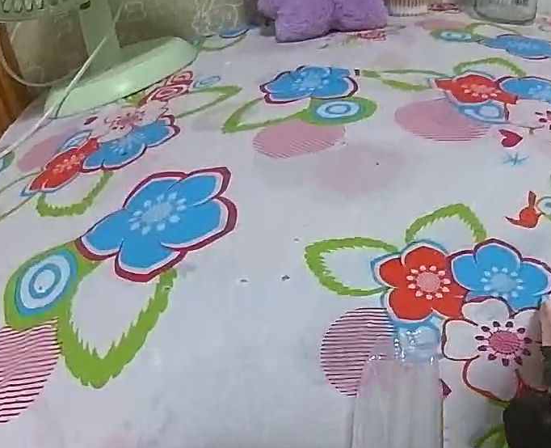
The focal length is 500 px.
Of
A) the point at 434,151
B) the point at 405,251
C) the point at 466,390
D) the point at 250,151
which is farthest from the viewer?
the point at 250,151

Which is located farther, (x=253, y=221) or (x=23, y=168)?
(x=23, y=168)

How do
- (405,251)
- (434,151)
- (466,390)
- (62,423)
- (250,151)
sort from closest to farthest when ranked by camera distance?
(466,390)
(62,423)
(405,251)
(434,151)
(250,151)

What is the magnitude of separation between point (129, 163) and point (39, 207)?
0.217 feet

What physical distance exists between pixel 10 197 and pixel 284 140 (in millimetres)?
207

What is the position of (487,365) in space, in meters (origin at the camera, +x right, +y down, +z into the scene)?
(0.067, 0.043, 0.142)

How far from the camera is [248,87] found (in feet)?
1.295

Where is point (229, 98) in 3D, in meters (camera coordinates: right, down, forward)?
(-0.038, -0.099, 0.381)

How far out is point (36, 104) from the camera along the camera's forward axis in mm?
561

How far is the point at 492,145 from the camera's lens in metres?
0.257

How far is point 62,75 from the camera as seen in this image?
2.008ft

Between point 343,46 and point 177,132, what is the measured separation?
200 millimetres

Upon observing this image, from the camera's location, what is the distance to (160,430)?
14.9 centimetres

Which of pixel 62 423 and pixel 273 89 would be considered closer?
pixel 62 423

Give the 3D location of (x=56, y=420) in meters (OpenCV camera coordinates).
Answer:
(-0.084, 0.065, 0.162)

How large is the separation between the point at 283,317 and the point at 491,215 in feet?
0.336

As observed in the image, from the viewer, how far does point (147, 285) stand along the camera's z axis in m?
0.210

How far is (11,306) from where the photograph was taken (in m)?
0.227

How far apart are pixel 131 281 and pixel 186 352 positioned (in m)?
0.057

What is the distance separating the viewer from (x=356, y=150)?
0.270 meters

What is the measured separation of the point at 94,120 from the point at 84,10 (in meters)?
0.147

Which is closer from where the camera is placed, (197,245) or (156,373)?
(156,373)

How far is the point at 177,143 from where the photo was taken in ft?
1.080
